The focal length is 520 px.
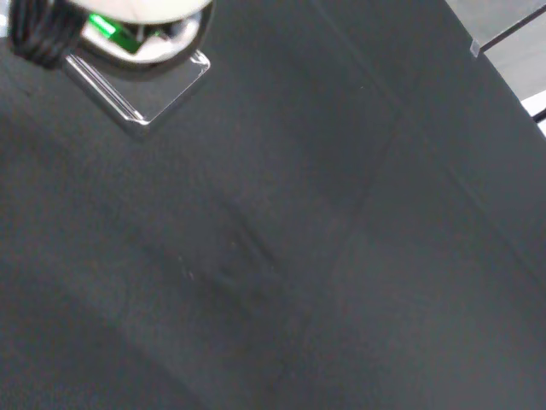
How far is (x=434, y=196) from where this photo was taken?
0.593 metres

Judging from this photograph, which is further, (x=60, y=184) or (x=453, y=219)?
(x=453, y=219)

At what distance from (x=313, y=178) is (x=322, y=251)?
0.069 metres

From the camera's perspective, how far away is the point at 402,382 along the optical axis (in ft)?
1.479

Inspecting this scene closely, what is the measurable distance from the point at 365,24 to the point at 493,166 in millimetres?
269

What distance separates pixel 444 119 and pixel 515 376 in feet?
1.041

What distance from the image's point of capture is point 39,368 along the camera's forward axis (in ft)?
0.899

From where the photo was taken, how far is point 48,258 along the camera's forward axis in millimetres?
296

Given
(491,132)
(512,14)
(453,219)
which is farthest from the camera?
(512,14)

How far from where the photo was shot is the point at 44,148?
0.317 metres

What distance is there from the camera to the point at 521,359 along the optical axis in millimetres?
592

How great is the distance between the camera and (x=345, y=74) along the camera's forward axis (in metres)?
0.560

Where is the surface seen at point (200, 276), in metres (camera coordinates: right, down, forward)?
(-0.051, 0.048, 0.356)

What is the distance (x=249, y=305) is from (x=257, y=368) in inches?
1.71

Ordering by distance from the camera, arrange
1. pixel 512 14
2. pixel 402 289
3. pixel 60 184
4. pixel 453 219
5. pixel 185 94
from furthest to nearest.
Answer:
pixel 512 14 → pixel 453 219 → pixel 402 289 → pixel 185 94 → pixel 60 184

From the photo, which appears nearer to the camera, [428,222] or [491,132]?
[428,222]

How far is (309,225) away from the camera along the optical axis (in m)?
0.443

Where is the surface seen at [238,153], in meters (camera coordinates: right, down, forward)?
(-0.030, -0.042, 0.418)

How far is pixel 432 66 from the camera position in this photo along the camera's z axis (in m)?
0.707

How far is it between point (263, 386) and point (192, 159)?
16.9 centimetres

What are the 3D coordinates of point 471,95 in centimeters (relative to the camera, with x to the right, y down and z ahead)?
(28.1, -15.9, 75.5)

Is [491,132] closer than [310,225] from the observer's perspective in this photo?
No

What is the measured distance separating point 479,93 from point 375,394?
0.524m
